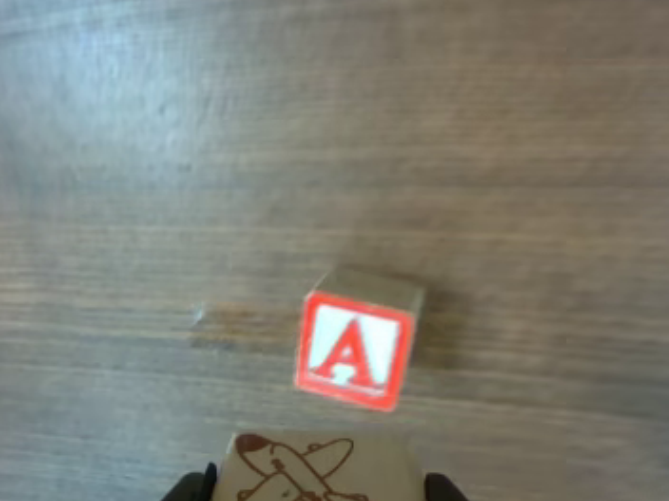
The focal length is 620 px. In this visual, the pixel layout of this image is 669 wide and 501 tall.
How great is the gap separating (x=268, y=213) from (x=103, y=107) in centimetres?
6.5

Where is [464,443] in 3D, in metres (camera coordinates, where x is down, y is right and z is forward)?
(0.063, 0.042, 0.200)

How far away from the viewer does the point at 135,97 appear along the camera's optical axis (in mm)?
198

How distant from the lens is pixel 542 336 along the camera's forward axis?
187 millimetres

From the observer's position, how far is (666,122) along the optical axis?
167 millimetres

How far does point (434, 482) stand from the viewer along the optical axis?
0.087 metres

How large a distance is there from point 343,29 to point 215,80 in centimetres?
4.2

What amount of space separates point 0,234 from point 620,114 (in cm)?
20.7

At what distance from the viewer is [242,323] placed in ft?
0.681

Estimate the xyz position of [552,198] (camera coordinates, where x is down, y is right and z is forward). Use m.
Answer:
(-0.015, 0.062, 0.177)

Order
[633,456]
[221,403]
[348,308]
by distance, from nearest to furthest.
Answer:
[348,308] → [633,456] → [221,403]

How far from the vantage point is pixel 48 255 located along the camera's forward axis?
0.218 meters

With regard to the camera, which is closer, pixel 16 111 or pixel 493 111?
pixel 493 111

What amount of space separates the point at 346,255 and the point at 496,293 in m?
0.047

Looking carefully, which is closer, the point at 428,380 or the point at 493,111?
the point at 493,111

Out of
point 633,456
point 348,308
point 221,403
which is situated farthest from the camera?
point 221,403

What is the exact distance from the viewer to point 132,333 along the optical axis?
0.218 meters

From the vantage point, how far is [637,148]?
170 millimetres

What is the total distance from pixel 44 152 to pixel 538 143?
0.160 m

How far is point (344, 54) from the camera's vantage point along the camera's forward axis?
0.594ft

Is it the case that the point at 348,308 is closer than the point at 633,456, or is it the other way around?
the point at 348,308

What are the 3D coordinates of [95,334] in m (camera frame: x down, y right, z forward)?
(0.031, -0.087, 0.222)

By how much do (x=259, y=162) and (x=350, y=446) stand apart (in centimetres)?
11.8
